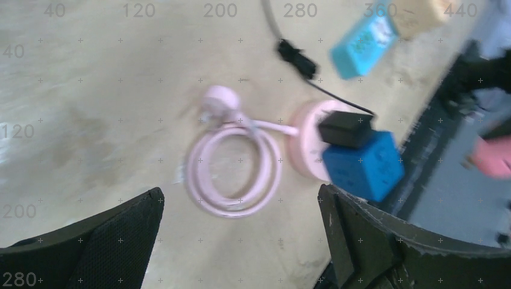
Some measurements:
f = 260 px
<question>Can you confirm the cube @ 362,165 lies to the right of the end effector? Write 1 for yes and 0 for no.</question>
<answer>1</answer>
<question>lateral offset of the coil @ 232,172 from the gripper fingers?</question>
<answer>2.1cm to the left</answer>
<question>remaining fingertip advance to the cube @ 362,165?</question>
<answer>8.0cm</answer>
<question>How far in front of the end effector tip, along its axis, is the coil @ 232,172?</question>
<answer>8.6cm</answer>
